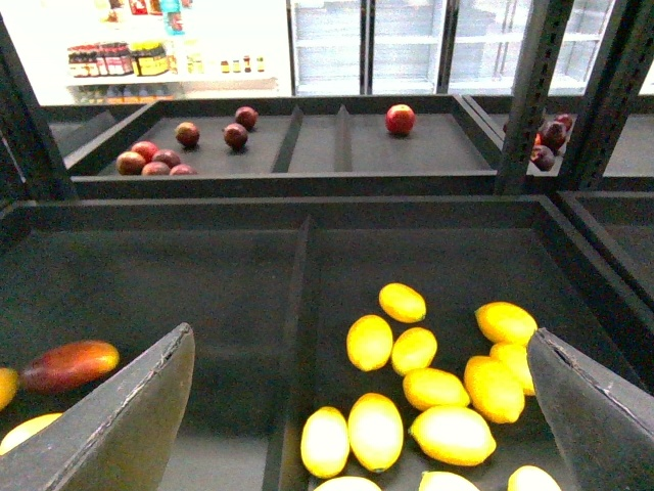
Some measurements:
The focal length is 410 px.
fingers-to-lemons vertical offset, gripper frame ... 35.0 cm down
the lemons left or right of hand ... right
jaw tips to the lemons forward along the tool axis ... 22.8 cm
